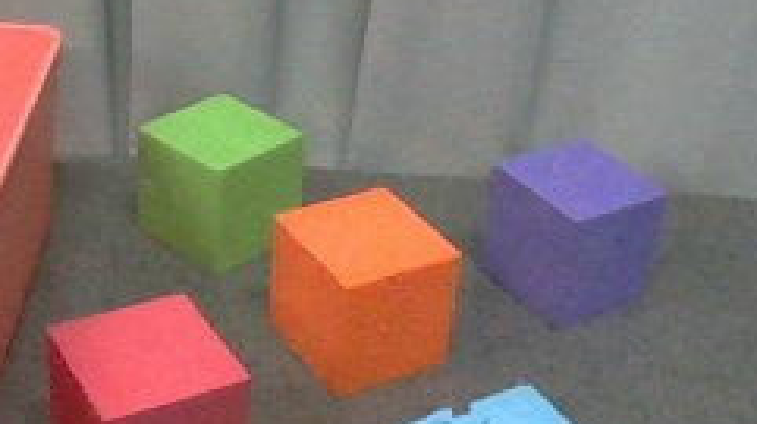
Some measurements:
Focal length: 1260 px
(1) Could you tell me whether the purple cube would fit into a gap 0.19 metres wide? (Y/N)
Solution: Y
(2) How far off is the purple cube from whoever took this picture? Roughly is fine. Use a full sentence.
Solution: The image puts the purple cube at a depth of 0.57 metres.
